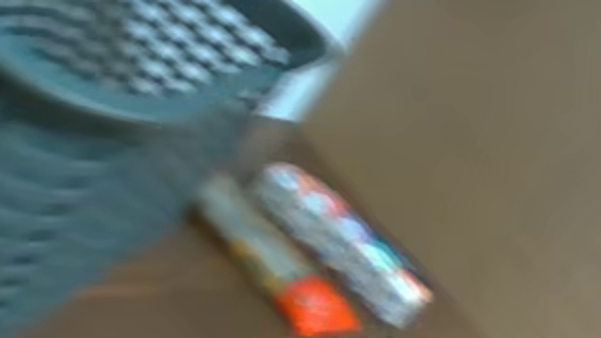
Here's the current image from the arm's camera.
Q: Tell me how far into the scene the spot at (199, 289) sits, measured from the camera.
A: About 71 centimetres.
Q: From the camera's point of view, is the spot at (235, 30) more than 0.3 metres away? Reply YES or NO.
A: YES.
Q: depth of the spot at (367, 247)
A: About 87 centimetres.
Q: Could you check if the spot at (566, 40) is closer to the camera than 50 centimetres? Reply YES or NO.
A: NO.
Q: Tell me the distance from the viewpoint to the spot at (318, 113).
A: About 122 centimetres.
